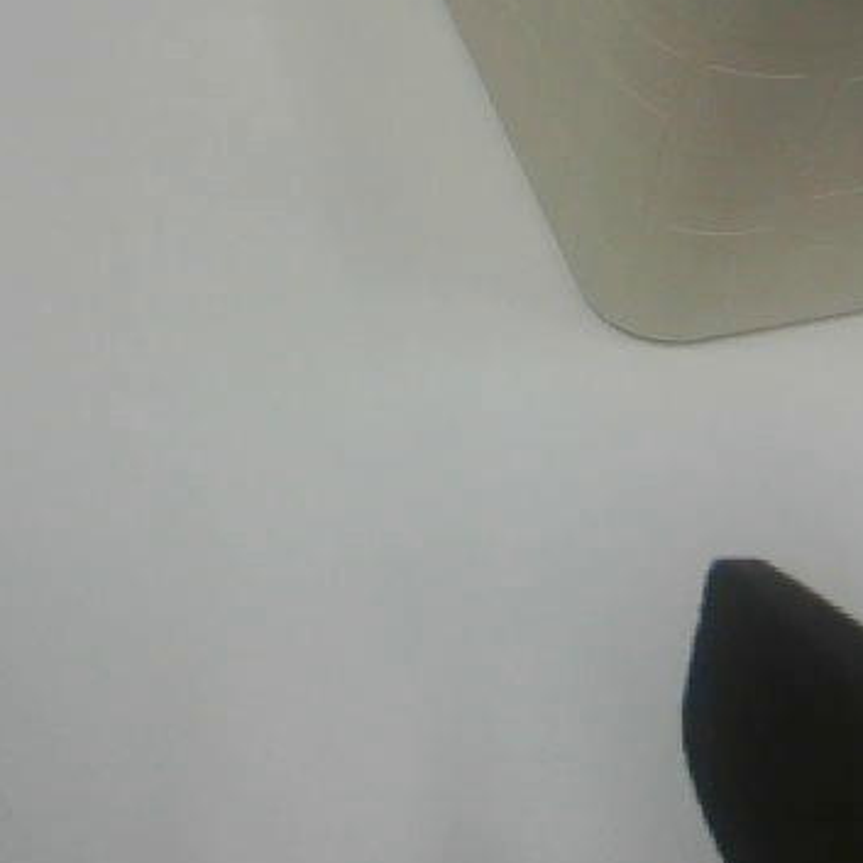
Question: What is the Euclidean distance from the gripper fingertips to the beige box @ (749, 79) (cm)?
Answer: about 27.1 centimeters

